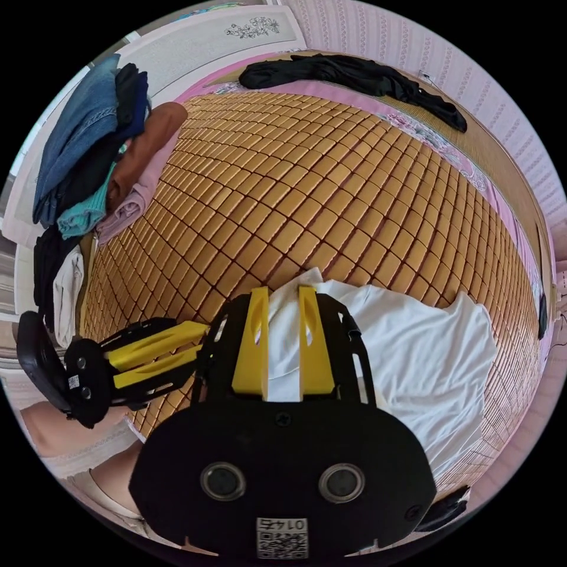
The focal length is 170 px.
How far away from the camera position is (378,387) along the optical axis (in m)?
0.143

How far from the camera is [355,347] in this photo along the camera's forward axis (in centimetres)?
7.4

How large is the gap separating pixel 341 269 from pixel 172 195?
27.7cm

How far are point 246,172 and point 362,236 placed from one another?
0.563ft

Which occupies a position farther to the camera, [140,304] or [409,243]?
[140,304]

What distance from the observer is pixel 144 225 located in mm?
215

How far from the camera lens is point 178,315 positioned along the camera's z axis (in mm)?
183

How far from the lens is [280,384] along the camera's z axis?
15.5 centimetres

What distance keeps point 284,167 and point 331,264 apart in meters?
0.142

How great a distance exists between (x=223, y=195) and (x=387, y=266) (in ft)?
0.718

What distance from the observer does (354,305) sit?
5.93 inches

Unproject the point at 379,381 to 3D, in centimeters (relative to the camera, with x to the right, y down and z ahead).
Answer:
(10.4, 9.8, 14.3)

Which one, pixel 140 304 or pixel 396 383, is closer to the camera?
pixel 396 383

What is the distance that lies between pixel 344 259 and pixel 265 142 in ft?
0.712

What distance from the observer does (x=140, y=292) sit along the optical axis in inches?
7.91

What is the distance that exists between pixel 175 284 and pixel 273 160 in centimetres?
21.0

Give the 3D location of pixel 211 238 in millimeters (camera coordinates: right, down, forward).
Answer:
(-85, -62, 185)

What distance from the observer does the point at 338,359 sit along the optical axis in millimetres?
68

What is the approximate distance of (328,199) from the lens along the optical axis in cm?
17.3

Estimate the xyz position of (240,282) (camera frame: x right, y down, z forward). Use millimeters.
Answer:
(-45, -8, 175)

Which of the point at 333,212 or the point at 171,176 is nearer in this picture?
the point at 333,212
